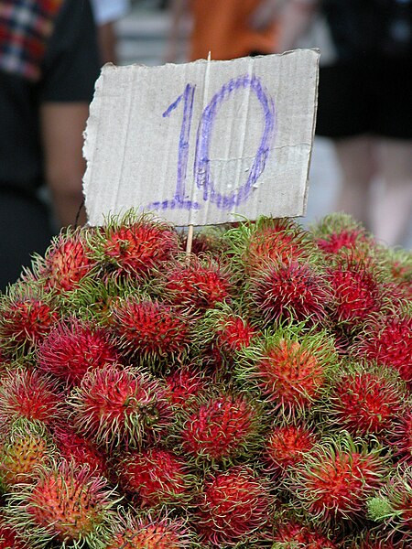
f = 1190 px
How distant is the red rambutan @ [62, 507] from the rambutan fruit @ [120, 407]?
My estimate is 6.6 cm.
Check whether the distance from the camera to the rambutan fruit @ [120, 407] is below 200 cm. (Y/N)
Y
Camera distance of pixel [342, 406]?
The depth is 70.7 cm.
